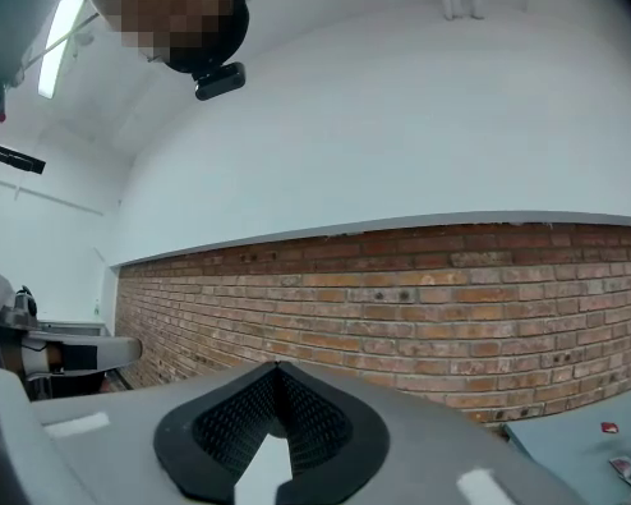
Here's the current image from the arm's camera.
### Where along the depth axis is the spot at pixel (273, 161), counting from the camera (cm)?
79.0

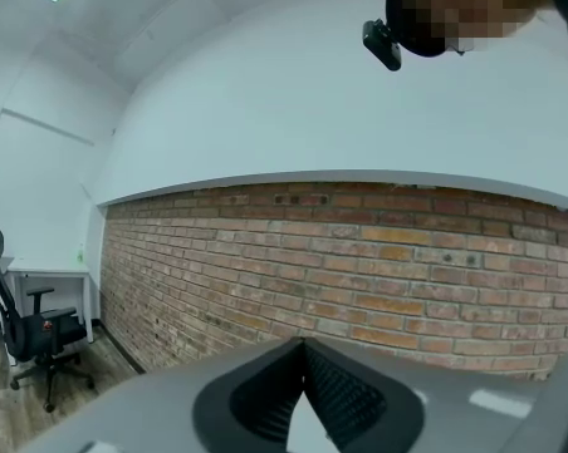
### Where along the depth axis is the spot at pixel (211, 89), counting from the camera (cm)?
94.3

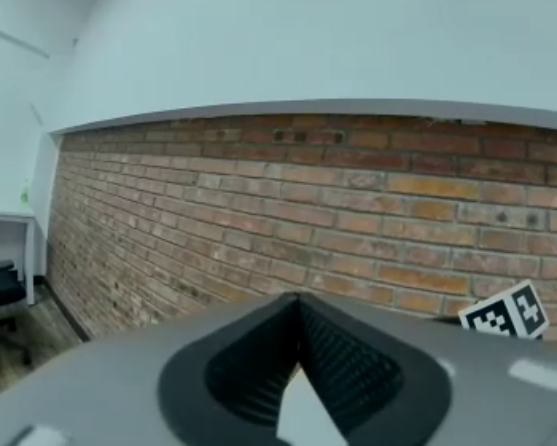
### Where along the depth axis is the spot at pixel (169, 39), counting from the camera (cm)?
77.5

